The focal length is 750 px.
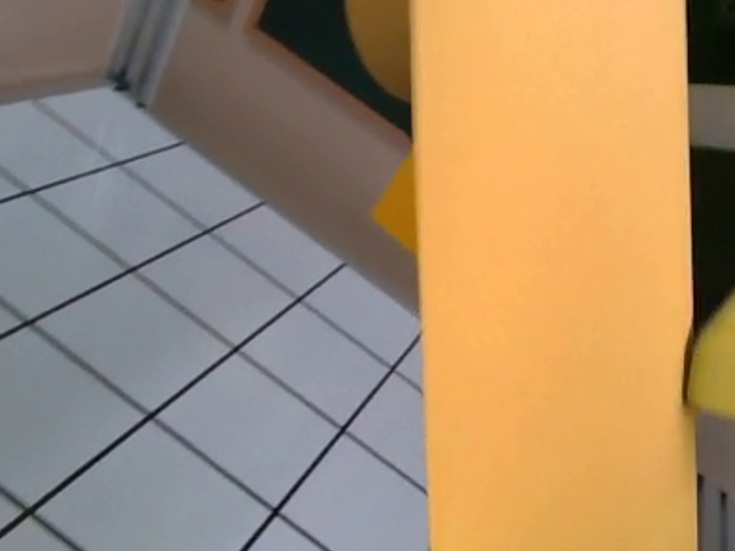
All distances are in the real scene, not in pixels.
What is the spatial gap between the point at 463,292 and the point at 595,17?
0.052 m

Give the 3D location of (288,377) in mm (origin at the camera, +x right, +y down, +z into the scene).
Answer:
(-59, 78, 570)

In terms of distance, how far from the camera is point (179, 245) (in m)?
0.630

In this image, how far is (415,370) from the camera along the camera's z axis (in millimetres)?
651

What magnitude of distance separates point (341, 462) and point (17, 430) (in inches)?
8.17

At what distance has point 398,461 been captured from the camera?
0.554 metres

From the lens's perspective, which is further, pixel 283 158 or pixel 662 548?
pixel 283 158

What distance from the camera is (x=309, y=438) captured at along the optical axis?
1.737 ft

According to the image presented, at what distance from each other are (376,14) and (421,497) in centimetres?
45.9

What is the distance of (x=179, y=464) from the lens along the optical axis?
461 mm

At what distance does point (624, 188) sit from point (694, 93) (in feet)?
0.330

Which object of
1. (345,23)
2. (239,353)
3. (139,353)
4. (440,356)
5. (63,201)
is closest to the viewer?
(440,356)

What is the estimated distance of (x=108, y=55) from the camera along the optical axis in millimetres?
823

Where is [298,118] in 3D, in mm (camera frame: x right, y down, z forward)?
(-70, -162, 799)

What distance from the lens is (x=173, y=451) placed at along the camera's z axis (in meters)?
0.468

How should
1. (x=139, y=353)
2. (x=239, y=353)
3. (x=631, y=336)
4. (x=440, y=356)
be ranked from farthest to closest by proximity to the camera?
(x=239, y=353) → (x=139, y=353) → (x=631, y=336) → (x=440, y=356)

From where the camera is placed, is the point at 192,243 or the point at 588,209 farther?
the point at 192,243

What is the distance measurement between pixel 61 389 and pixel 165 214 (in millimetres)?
224

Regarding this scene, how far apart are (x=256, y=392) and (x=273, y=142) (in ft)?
1.172

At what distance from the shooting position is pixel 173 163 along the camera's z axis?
0.722 m

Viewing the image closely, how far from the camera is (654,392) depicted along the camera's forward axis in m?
0.134

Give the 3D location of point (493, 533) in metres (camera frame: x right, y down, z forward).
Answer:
(0.019, 0.039, 0.110)

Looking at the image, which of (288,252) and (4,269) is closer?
(4,269)
